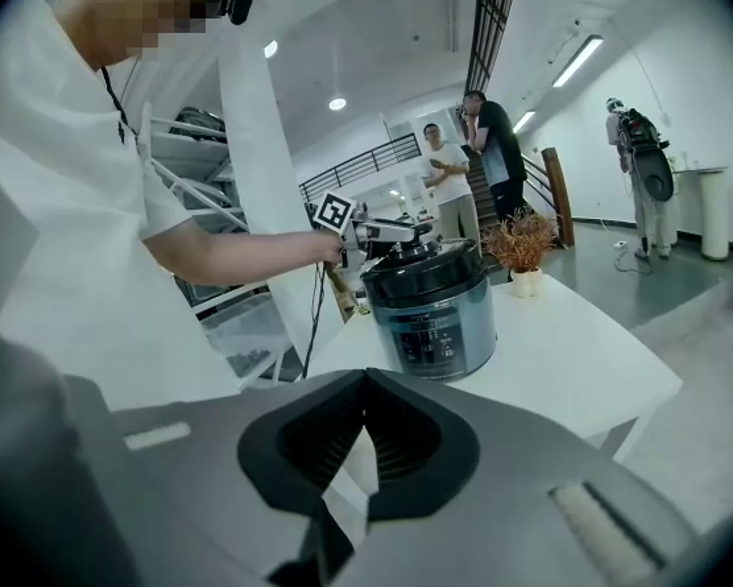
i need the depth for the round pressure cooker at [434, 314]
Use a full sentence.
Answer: From the lens, the round pressure cooker at [434, 314] is about 11.4 in away.
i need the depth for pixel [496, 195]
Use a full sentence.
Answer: From the lens, pixel [496, 195] is about 49.4 in away.
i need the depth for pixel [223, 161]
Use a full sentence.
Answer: From the lens, pixel [223, 161] is about 38.6 in away.
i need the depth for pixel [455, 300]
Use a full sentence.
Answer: From the lens, pixel [455, 300] is about 11.1 in away.
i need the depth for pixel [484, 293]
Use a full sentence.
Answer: From the lens, pixel [484, 293] is about 11.9 in away.
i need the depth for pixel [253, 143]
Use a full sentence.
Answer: From the lens, pixel [253, 143] is about 30.6 in away.
